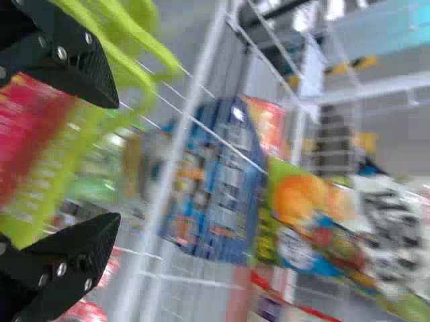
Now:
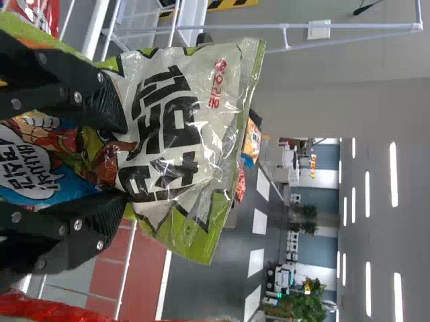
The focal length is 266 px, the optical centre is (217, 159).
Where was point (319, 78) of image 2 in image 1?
out of view
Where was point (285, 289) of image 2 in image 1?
out of view
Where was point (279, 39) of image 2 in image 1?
[402, 96]
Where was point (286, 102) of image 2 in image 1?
[416, 156]
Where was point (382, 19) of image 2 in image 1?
out of view
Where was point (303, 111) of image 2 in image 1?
out of view
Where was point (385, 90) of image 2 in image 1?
out of view
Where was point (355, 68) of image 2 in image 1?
out of view
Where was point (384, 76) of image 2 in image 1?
out of view
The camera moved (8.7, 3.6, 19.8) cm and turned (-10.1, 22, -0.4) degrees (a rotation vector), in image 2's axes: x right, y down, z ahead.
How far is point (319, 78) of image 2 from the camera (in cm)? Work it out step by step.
In image 1: out of view, so can't triangulate
Depth by eye ≈ 140.6 cm
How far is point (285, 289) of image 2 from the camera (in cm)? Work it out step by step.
In image 1: out of view, so can't triangulate
Depth by eye ≈ 759.3 cm
